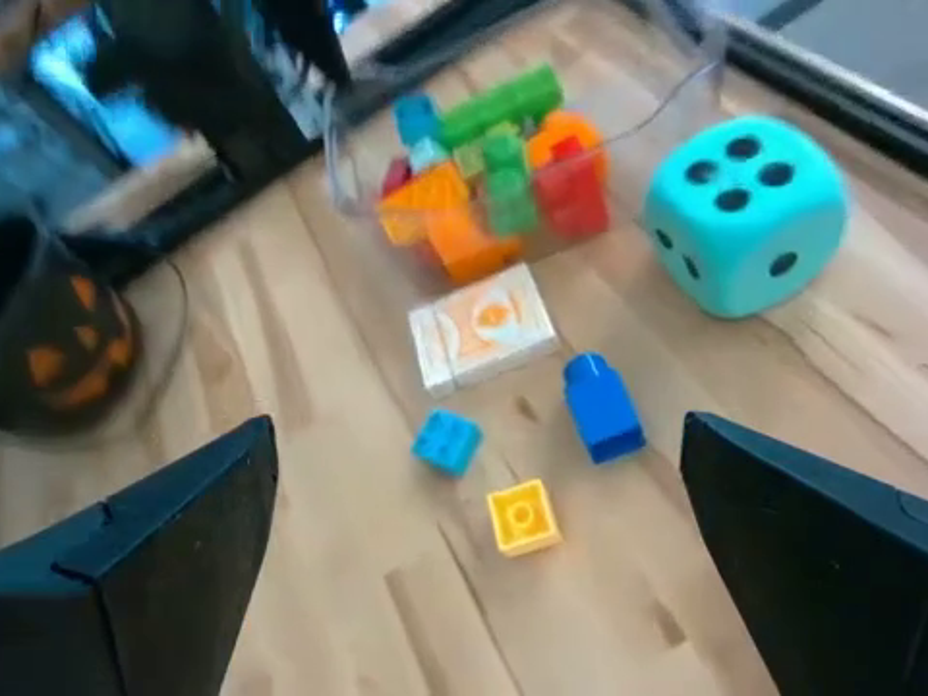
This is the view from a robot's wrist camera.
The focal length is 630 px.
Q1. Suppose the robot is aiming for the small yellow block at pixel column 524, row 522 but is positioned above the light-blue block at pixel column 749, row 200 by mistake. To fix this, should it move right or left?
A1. left

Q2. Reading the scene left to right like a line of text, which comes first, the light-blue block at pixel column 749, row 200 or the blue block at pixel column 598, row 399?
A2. the blue block

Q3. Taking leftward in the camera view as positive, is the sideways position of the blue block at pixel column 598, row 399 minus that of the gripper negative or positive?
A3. negative

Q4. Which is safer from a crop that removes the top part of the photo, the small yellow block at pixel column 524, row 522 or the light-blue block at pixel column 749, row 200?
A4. the small yellow block

